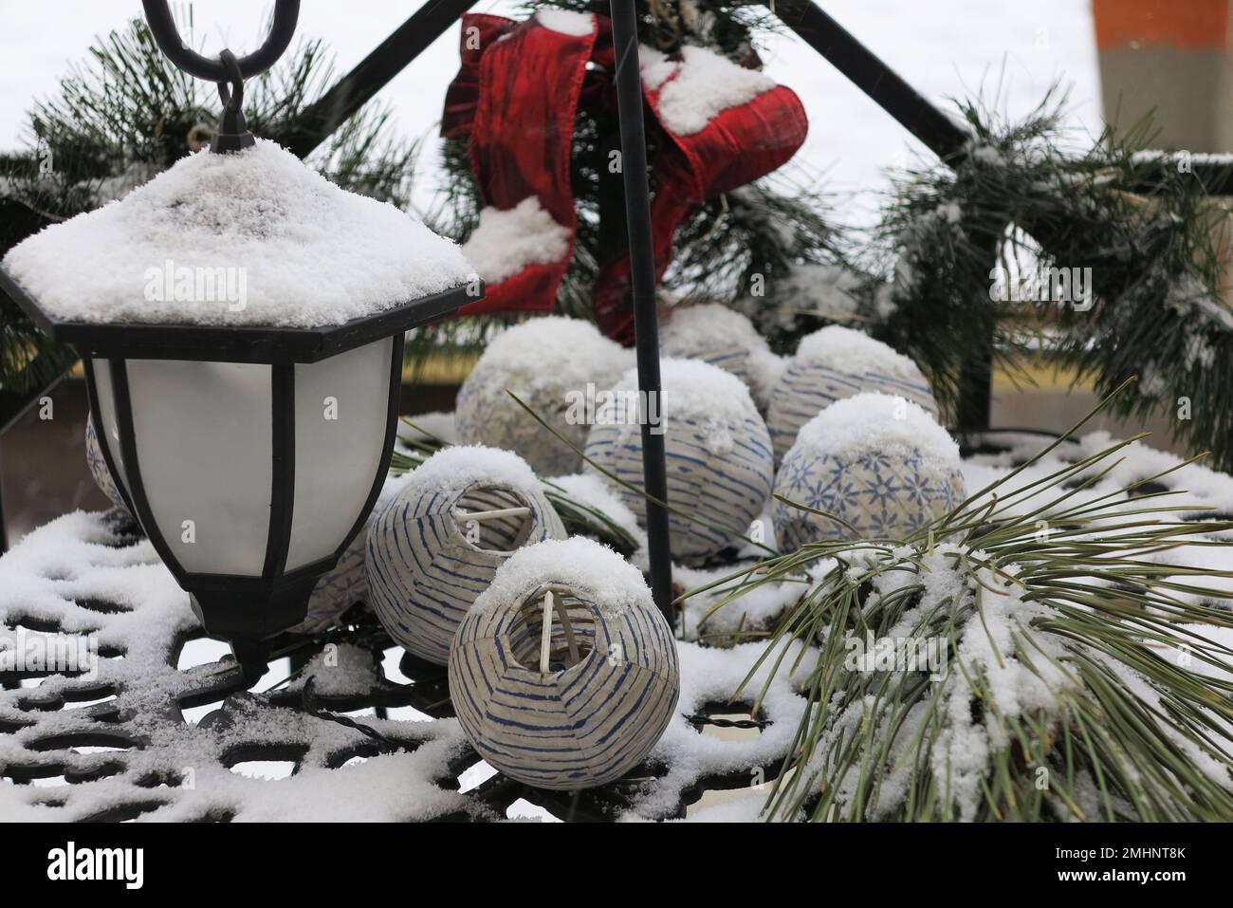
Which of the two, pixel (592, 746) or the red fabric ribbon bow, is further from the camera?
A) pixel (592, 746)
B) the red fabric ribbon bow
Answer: B)
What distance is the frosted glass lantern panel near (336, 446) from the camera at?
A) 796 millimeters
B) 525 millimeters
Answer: A)
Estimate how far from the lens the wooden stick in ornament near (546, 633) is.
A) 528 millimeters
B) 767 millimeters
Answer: B)
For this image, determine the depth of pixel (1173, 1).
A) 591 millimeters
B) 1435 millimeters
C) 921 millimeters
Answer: B)
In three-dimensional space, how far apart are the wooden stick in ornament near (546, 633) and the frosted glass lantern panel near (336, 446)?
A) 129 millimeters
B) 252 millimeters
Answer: A)
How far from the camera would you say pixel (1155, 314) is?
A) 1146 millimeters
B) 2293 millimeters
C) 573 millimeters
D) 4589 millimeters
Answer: A)
